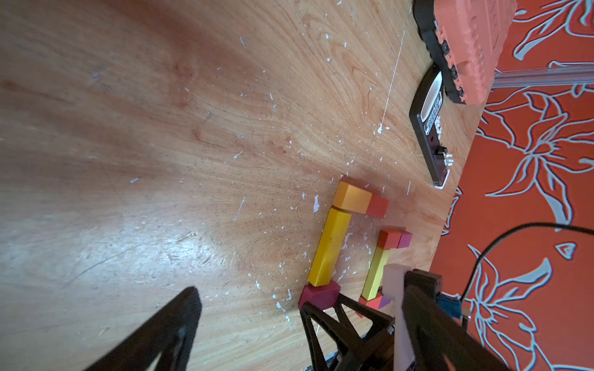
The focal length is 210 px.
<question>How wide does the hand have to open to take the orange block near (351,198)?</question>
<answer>Looks like 29 millimetres.</answer>
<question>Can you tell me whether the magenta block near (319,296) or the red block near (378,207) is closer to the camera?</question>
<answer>The magenta block, I think.</answer>
